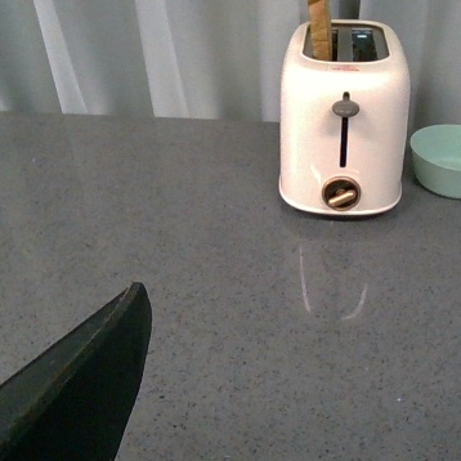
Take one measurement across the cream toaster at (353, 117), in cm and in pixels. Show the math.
True span ≈ 12.2 cm
Opposite edges: (280, 116), (407, 118)
Apparent span = √((407 − 280)² + (118 − 116)²) = 127 px
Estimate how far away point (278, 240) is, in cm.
52.7
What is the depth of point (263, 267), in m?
0.490
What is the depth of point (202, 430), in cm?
34.4
